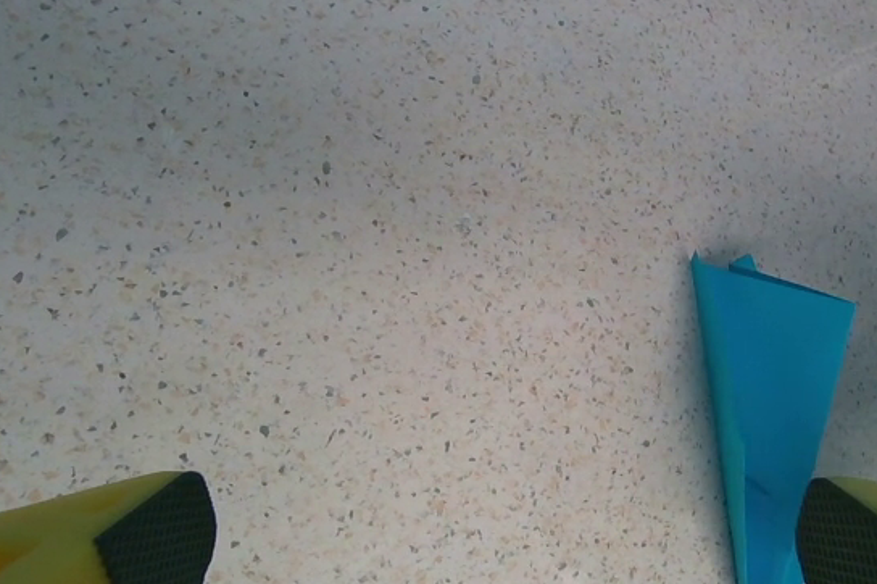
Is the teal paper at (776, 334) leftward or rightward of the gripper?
Looks like right.
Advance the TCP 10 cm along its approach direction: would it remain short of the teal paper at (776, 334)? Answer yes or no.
yes
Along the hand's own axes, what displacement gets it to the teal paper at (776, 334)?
Go 13.9 cm to the right, 9.9 cm down and 20.6 cm forward.
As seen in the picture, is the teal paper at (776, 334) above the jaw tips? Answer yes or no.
Yes.
